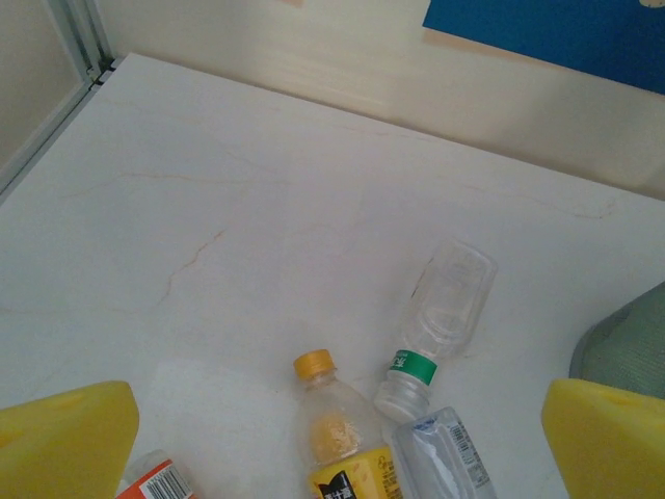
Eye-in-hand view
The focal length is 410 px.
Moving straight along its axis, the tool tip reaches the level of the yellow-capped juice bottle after 0.119 m.
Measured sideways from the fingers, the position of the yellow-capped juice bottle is 0.006 m to the right.
